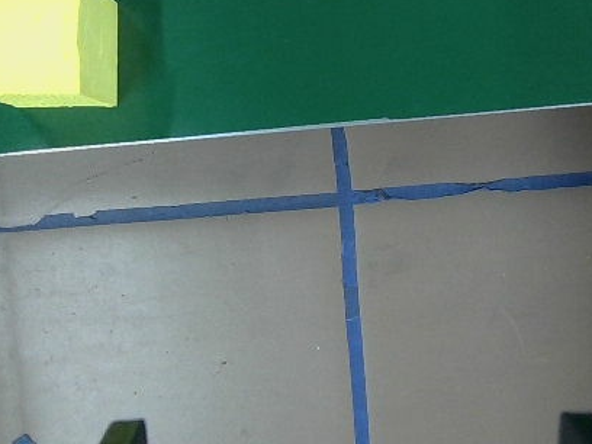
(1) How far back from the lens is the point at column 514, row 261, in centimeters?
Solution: 47.7cm
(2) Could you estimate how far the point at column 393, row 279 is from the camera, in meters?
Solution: 0.482m
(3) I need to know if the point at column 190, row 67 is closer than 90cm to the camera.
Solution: yes
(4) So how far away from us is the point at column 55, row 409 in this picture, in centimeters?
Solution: 50.5cm
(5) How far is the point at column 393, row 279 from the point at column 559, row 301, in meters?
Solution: 0.118m
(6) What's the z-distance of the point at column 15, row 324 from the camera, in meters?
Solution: 0.499m
